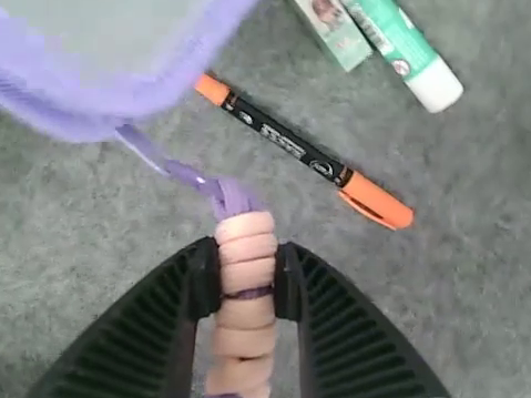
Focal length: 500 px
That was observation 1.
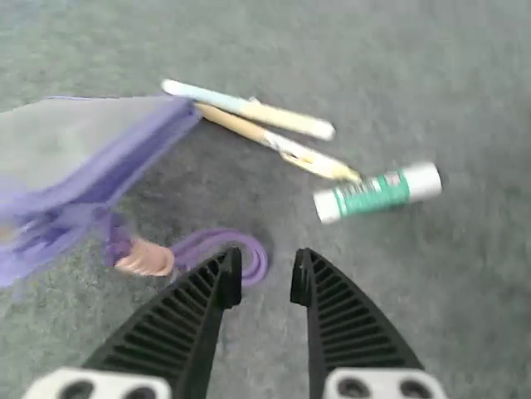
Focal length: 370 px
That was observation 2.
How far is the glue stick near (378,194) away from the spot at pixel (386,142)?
5.1 centimetres
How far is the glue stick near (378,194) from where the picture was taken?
24.6 centimetres
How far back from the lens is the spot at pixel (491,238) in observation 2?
24.7 centimetres
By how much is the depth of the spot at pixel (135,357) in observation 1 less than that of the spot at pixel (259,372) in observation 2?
14.9 centimetres
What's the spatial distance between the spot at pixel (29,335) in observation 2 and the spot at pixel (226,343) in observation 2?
14.3 centimetres
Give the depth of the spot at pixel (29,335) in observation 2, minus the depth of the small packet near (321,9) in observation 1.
3.9 centimetres
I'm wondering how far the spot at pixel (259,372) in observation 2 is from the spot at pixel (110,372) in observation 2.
18.4 centimetres
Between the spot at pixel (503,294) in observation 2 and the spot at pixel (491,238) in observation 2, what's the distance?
3.5 centimetres
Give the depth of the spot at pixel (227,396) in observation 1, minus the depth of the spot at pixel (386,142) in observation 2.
-14.7 centimetres
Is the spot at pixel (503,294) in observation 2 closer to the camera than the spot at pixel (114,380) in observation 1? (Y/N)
N
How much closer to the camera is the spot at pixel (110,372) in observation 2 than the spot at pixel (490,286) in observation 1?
20.9 centimetres
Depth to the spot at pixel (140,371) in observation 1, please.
8.9 centimetres
